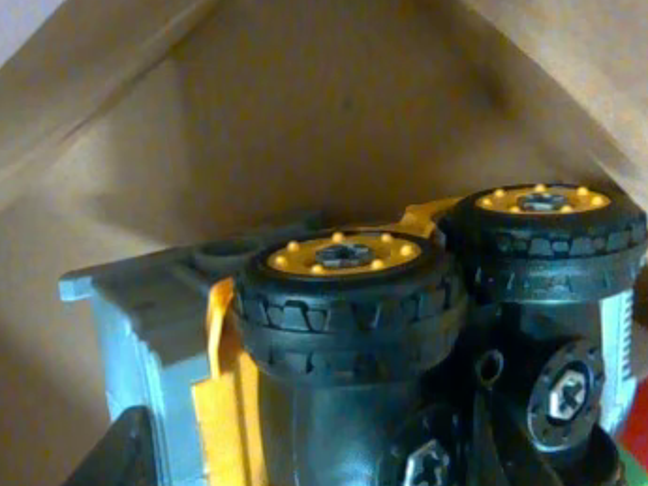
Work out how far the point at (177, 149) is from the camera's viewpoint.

About 15.1cm from the camera.

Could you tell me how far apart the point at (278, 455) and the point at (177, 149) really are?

Best guess: 8.8cm.

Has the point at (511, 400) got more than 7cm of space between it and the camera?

yes

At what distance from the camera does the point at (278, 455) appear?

Estimated at 8.8cm.

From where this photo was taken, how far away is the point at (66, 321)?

Its depth is about 16.3cm.

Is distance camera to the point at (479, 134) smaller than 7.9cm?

no

